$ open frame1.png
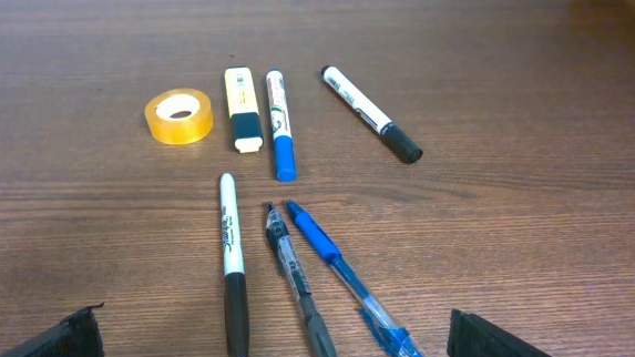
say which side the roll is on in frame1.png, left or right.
left
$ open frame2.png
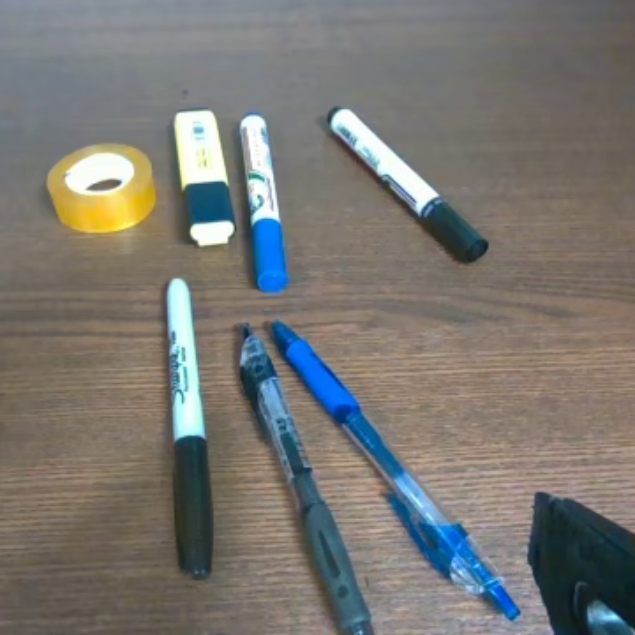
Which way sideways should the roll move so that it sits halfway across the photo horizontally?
right
